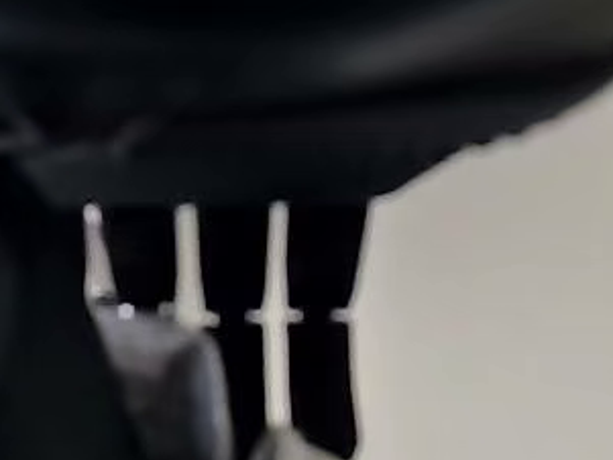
Guess how far the surface at column 66, row 316 is from the lens. Measure in inches.

2.6in from the camera.

Estimate the camera's range to the surface at column 243, row 448. Measure in inches.

Roughly 4.1in.

How far does the camera sit from the surface at column 3, row 269? Measure in inches.

About 2.3in from the camera.

Guess how far the surface at column 119, row 275 is from the lens. Measure in inches.

Maybe 4.6in.

I want to know how far the surface at column 119, row 275 is from the surface at column 243, row 448. Measure in inches.

Somewhere around 1.6in.

